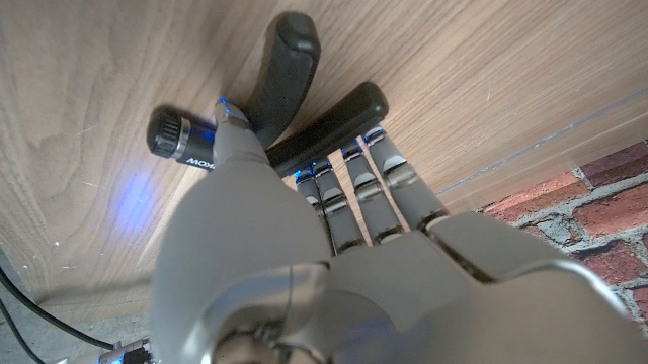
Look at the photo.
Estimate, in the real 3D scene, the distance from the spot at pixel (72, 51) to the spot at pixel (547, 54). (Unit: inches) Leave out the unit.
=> 9.0
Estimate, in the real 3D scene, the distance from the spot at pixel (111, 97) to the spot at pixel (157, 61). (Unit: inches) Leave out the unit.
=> 1.1
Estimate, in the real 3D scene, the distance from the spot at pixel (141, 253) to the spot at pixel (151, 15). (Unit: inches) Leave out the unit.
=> 8.6
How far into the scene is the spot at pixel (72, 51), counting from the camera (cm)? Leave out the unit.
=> 8.0
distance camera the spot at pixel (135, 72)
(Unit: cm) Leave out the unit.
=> 9.1
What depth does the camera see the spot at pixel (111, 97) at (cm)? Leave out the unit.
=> 9.7
